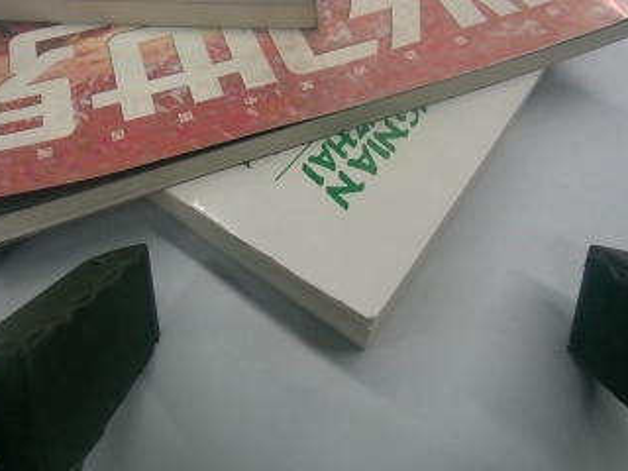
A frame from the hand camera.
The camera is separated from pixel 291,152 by 0.09 meters.
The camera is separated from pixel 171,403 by 0.09 meters.
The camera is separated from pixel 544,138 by 0.12 meters.
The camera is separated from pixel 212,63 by 0.10 meters.
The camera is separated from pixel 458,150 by 0.09 meters.
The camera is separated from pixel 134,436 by 0.09 meters.
